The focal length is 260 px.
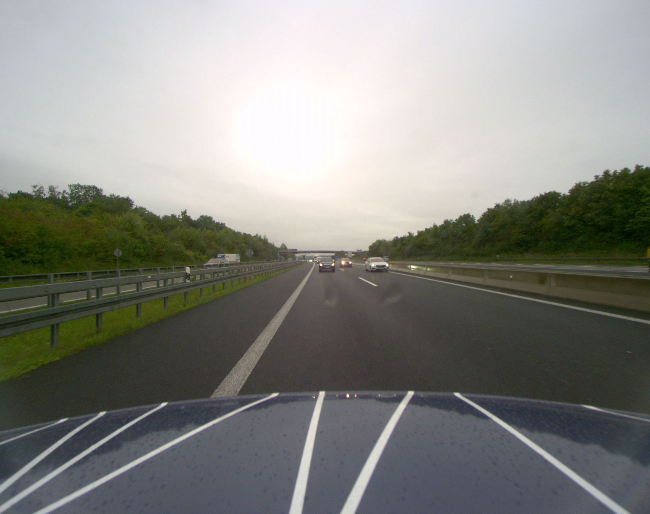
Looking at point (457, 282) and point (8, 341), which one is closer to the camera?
point (8, 341)

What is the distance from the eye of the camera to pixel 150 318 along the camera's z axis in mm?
7903

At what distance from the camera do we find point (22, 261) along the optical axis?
1947 centimetres

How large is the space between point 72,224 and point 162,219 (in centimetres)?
5434

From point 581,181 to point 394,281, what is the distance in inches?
1852

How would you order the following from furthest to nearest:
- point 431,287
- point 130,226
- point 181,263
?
1. point 181,263
2. point 130,226
3. point 431,287

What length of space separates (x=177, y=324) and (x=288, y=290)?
22.2ft

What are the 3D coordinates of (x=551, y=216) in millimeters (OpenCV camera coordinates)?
(39108, -6868, 45871)

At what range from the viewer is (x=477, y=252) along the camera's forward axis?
199 feet

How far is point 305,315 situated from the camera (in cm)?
764

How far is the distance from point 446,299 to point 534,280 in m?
3.25

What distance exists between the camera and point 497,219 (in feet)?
189

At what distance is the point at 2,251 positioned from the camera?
57.7ft

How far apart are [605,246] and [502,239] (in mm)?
20090

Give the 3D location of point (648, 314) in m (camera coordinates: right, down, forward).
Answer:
(7.54, 1.35, 6.19)

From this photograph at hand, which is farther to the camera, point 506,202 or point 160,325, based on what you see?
point 506,202

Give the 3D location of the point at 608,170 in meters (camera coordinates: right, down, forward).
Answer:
(41.55, -12.68, 39.10)

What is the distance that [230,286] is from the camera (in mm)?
16647

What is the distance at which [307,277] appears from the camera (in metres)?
22.2

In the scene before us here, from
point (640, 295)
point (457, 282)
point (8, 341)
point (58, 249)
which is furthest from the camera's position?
point (58, 249)

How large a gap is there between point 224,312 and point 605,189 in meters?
53.9

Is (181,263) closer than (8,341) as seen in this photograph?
No

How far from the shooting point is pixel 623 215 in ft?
115
